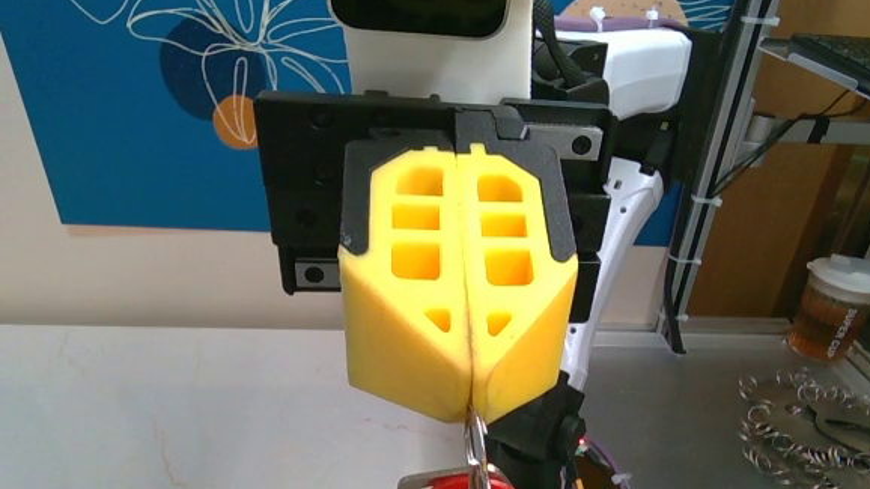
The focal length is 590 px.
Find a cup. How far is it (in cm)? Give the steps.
Position in the image: (845, 286)
Endpoints: (826, 360), (852, 258)
Span in pixels = sqrt((852 - 826)**2 + (360 - 258)**2) = 105 px
Physical span ~ 14.2 cm
Distance from the camera = focal length * physical span / span in pixels = 590 * 14.2 / 105 = 79.8 cm
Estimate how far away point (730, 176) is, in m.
0.719
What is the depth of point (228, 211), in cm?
72.5
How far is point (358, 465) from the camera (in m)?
0.591
